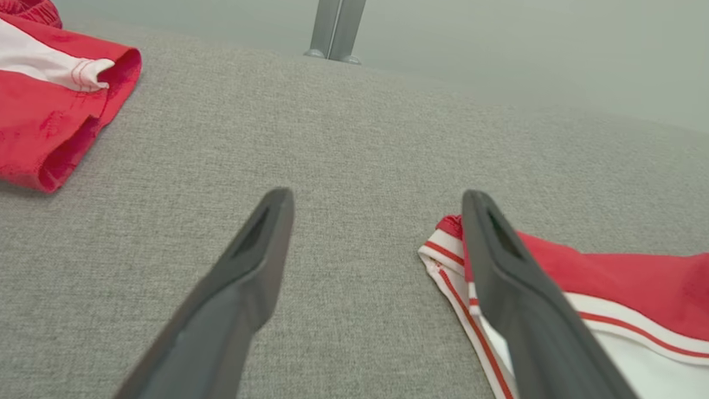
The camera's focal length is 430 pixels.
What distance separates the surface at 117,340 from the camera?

Depth: 0.172 metres.

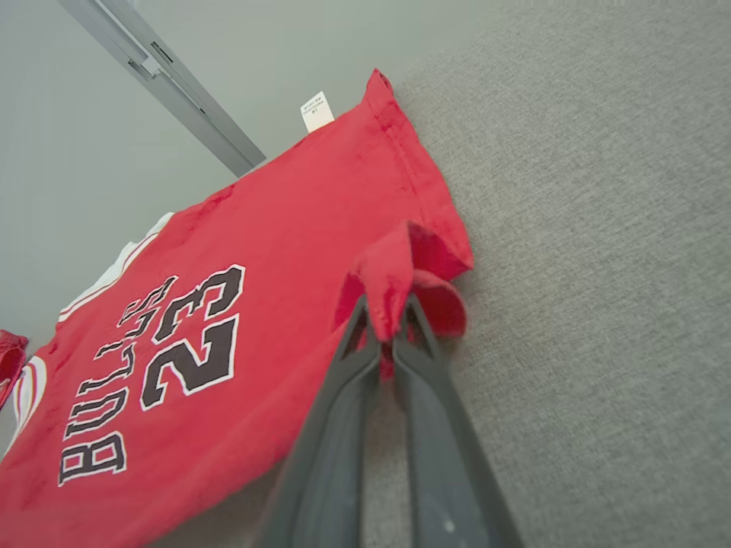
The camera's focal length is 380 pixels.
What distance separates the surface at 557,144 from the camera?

Depth: 0.179 metres.

